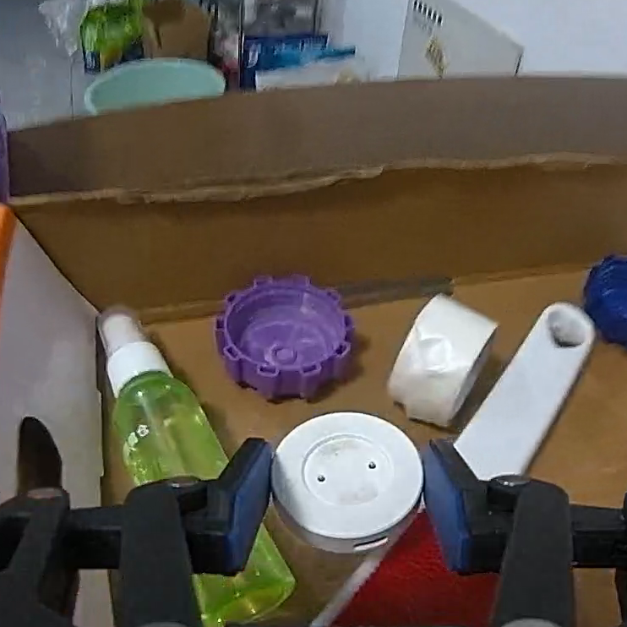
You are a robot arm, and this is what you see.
Q: For someone behind the camera facing the same way, is the cardboard box seen at (481, 187) on their left-hand side?
A: no B: yes
A: A
Q: Of the green spray bottle seen at (162, 431) or the purple notched bottle cap seen at (284, 332), which one would someone be wrong to call the one on the left in this photo?
A: the green spray bottle B: the purple notched bottle cap
A: B
Q: If motion from the green spray bottle seen at (162, 431)'s position to the white round disc's position continued one more equal step, would it end up to the right or left of the white round disc?
A: left B: right
A: B
Q: If the true camera distance of the purple notched bottle cap seen at (284, 332) were mistakenly recorded as the distance of the white round disc, would the recorded value for the white round disc be too high or too low?
A: too low B: too high
A: B
Q: With equal real widths, which would appear wider in the image: the white round disc or the purple notched bottle cap seen at (284, 332)?
A: the white round disc B: the purple notched bottle cap
A: A
